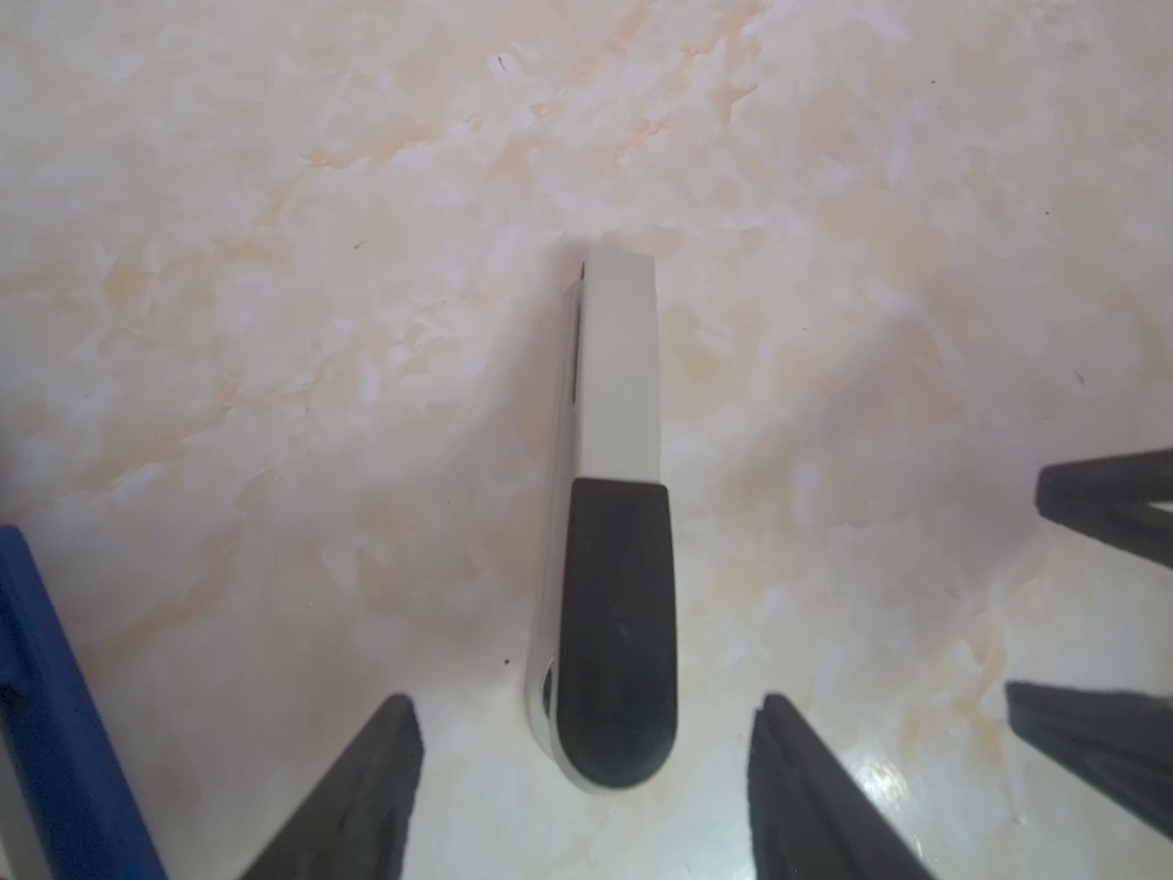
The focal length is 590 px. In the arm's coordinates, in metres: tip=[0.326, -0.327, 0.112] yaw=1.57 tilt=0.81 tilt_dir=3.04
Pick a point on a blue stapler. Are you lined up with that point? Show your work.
Blue stapler: at (27, 818)
Where the gripper would land if lowered straight down: (560, 700)
Offset right in the picture ≈ -0.132 m
Offset up in the picture ≈ -0.029 m
Picture right, in the arm's axes = (cos(yaw), sin(yaw)) = (cos(1.57), sin(1.57)) = (0.001, 1.000)
Picture up, in the arm's axes = (-sin(yaw), cos(yaw)) = (-1.000, 0.001)
Move = offset right × picture right + offset up × picture up = -0.132 × (0.001, 1.000) + (-0.029) × (-1.000, 0.001) = (0.029, -0.132) m
Target = tip + move = (0.326, -0.327) + (0.029, -0.132) = (0.355, -0.459) m
Length of the move = √(0.029² + (-0.132)²) = 0.135 m
Lined up (within 0.02 m)? 0.135 ≥ 0.02, so no
